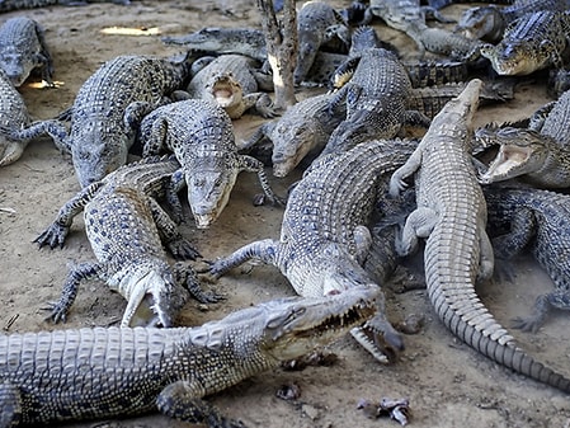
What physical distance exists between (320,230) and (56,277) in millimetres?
1545

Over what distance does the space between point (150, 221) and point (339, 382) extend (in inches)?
65.9

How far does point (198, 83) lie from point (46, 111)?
4.45 ft

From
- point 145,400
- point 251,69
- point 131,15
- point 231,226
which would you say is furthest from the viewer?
point 131,15

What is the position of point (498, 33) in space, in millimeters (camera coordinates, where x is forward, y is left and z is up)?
(7812, -2090, 1768)

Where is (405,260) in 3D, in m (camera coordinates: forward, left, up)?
(4.53, -0.69, -0.27)

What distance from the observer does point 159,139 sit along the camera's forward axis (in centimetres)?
562

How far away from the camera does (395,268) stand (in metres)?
4.48

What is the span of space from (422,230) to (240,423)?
5.62 feet

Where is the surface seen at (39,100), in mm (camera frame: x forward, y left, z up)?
(7025, 2205, 1017)

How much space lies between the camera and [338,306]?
3.26 m

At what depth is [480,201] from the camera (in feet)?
14.9

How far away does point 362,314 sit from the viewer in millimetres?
3279

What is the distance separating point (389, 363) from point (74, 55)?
558cm

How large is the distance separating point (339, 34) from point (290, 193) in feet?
10.7

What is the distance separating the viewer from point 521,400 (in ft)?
11.2

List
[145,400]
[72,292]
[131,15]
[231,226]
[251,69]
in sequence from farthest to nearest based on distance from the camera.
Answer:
[131,15], [251,69], [231,226], [72,292], [145,400]

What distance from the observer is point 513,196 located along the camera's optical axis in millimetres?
4753

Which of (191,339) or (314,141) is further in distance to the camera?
(314,141)

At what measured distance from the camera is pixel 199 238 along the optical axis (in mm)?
4934

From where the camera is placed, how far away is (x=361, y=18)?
29.4 feet

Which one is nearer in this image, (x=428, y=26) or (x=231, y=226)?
(x=231, y=226)

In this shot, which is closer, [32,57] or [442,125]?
[442,125]
